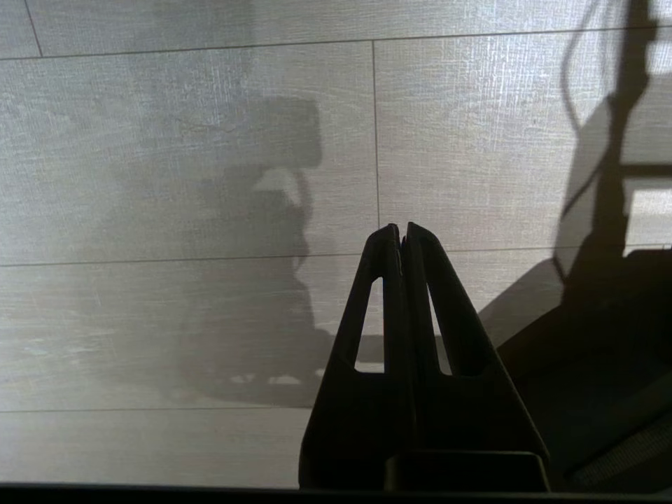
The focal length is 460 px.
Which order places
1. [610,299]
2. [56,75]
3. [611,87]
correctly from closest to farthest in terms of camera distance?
1. [611,87]
2. [56,75]
3. [610,299]

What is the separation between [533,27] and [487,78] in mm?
52

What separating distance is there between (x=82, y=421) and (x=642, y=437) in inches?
24.08

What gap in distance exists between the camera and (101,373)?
0.556 meters

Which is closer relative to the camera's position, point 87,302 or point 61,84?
point 61,84

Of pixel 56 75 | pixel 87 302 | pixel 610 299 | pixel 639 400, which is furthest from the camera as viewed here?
pixel 87 302

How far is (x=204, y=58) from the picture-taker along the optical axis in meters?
0.403

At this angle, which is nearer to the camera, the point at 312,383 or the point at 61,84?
the point at 61,84

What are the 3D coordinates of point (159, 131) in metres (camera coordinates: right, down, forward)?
(-0.163, -0.111, 0.432)

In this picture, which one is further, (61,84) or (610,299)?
(610,299)

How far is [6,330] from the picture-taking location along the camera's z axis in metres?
0.541

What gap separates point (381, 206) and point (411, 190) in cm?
3.3

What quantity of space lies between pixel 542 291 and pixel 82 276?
48.9cm

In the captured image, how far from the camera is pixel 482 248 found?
452 millimetres

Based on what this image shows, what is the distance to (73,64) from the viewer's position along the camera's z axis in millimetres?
415

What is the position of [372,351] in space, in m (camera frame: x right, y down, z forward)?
(0.041, 0.110, 0.501)

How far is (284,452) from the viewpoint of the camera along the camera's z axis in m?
0.586

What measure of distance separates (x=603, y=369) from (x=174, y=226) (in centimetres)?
46.5

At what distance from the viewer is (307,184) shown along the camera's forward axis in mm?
440

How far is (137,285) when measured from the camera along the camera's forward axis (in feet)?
1.640

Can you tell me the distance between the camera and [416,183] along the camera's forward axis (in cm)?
43.0

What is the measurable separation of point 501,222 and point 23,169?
18.47 inches

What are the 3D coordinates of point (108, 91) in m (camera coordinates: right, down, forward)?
(-0.204, -0.144, 0.421)
